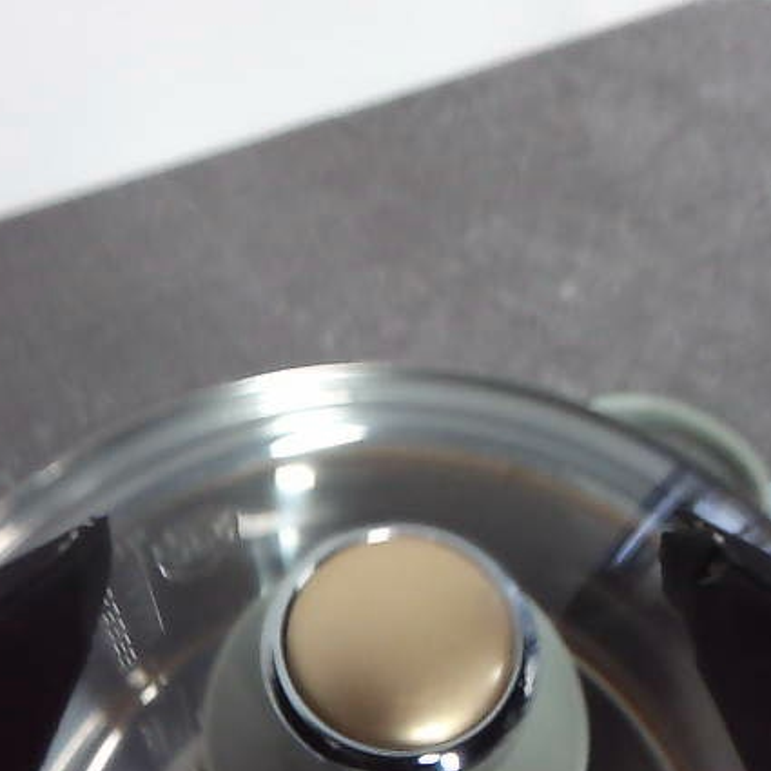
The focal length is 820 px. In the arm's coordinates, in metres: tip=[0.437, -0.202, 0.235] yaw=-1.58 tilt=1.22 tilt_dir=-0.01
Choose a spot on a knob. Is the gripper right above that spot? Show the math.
Knob: at (405, 655)
Going straight down, the gripper lands at: (397, 651)
Gap right in the image: about 0.001 m
Gap up in the image: about -0.001 m
Image right, in the arm's axes = (cos(yaw), sin(yaw)) = (cos(-1.58), sin(-1.58)) = (-0.009, -1.000)
Image up, in the arm's axes = (-sin(yaw), cos(yaw)) = (1.000, -0.009)
Move = gap right * image right + gap up * image up = 0.001 * (-0.009, -1.000) + (-0.001) * (1.000, -0.009) = (-0.001, -0.001) m
Goal = tip + move = (0.437, -0.202) + (-0.001, -0.001) = (0.436, -0.203) m
Length of the move = sqrt((-0.001)^2 + (-0.001)^2) = 0.001 m
Lined up (within 0.02 m)? 0.001 < 0.02, so yes
